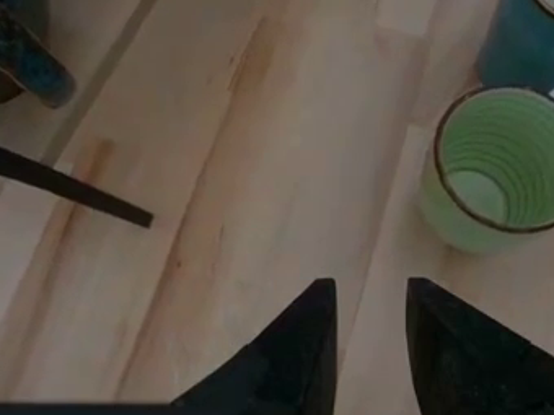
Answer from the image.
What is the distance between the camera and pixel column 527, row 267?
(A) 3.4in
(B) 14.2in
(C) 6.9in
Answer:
(B) 14.2in
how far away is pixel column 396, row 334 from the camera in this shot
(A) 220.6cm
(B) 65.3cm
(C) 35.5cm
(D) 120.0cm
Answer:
(C) 35.5cm
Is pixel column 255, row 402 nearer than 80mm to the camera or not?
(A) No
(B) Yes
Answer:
(B) Yes
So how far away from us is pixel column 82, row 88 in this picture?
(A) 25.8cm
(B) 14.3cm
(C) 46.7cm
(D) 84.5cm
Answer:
(A) 25.8cm
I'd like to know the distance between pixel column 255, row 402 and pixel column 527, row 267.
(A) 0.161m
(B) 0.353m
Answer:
(B) 0.353m
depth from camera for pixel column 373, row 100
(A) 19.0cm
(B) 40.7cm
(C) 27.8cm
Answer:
(B) 40.7cm
